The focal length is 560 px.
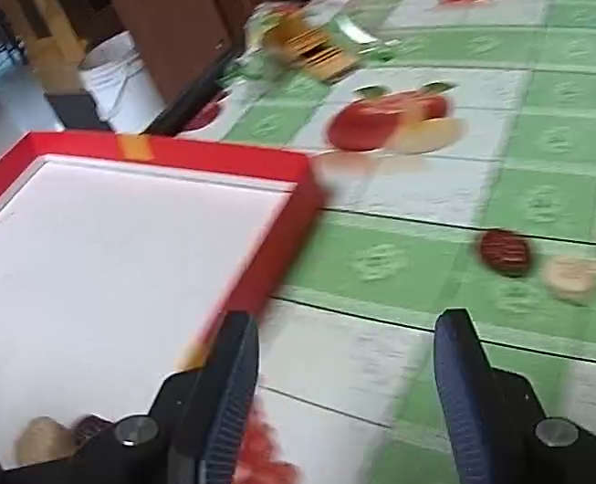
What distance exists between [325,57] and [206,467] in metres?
0.371

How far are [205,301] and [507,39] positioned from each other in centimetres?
27.2

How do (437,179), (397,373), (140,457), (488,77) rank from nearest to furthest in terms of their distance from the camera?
(140,457)
(397,373)
(437,179)
(488,77)

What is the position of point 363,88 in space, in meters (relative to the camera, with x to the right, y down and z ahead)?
(0.045, -0.105, 0.374)

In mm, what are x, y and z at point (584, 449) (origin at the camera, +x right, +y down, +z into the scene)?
(41, 32, 71)

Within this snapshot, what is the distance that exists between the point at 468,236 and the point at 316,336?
83mm

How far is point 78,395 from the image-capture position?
24.9 cm

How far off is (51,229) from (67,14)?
190.8 cm

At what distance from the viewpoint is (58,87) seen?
2.231m

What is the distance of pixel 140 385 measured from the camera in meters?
0.244

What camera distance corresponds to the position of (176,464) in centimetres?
7.6

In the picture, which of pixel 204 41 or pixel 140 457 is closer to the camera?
pixel 140 457

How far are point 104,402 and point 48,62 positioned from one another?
90.29 inches

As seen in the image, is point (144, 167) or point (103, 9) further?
point (103, 9)

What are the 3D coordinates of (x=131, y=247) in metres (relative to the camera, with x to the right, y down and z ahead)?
(-0.095, 0.004, 0.312)

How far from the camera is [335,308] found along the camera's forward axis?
25.0cm

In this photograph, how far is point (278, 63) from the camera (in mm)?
440

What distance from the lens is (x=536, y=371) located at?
7.59 inches

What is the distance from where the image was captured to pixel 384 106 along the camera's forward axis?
0.349m

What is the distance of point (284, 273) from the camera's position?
27.1 cm

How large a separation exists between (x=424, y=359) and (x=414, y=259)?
55 mm

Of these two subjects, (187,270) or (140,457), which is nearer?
(140,457)

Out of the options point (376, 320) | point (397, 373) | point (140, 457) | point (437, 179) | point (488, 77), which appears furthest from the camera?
point (488, 77)
